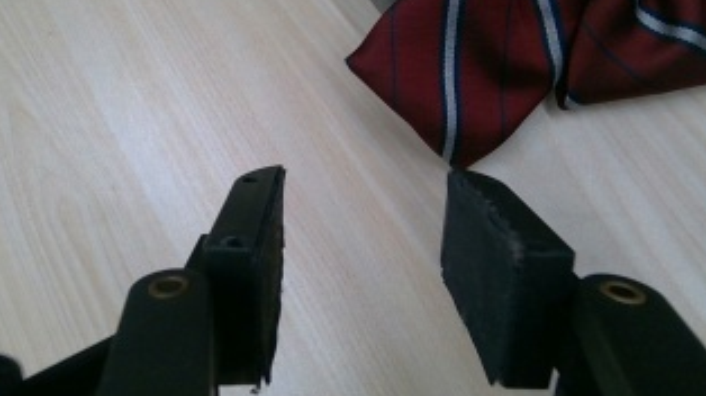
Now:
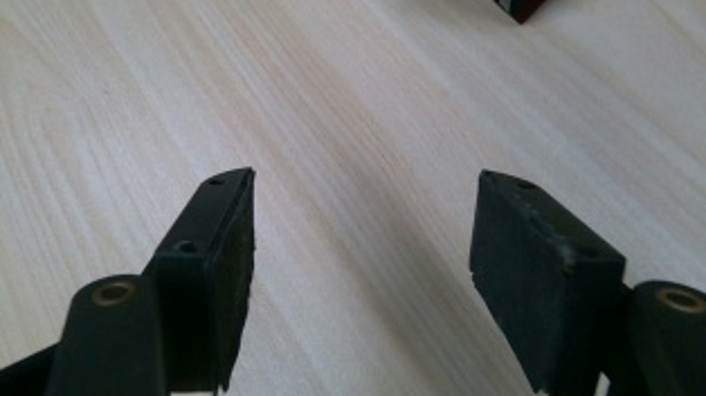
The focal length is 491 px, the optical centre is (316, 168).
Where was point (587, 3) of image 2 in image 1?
[513, 159]
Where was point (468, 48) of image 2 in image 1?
[414, 186]
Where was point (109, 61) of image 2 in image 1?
[115, 159]
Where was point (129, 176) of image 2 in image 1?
[132, 264]
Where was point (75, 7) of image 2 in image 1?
[85, 104]
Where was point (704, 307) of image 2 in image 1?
on the gripper
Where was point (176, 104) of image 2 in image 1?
[172, 206]
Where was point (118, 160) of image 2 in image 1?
[122, 249]
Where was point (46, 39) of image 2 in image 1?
[59, 130]
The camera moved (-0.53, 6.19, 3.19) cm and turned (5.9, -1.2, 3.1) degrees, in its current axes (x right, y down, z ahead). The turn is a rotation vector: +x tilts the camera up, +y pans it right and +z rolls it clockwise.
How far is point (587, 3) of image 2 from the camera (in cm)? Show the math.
Match in image 1: (513, 159)
Lens distortion: small
With the camera's turn undone = (513, 159) rotated by (-5.9, 1.2, -3.1) degrees = (526, 199)
Parallax in y = 199 − 3 = 196 px
Pixels from centre = 199 − 168 = 31 px
Depth = (focal length × move down − pixels from centre × move ahead) / parallax = (491 × 6.19 − 31 × 3.19) / 196 = (3039.29 − 98.89) / 196 = 2940.4 / 196 = 15.0 cm
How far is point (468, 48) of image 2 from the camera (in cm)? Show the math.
Match in image 1: (414, 186)
Lens distortion: small
With the camera's turn undone = (414, 186) rotated by (-5.9, 1.2, -3.1) degrees = (428, 231)
Parallax in y = 231 − 48 = 183 px
Pixels from centre = 231 − 168 = 63 px
Depth = (focal length × move down − pixels from centre × move ahead) / parallax = (491 × 6.19 − 63 × 3.19) / 183 = (3039.29 − 200.97) / 183 = 2838.32 / 183 = 15.5 cm
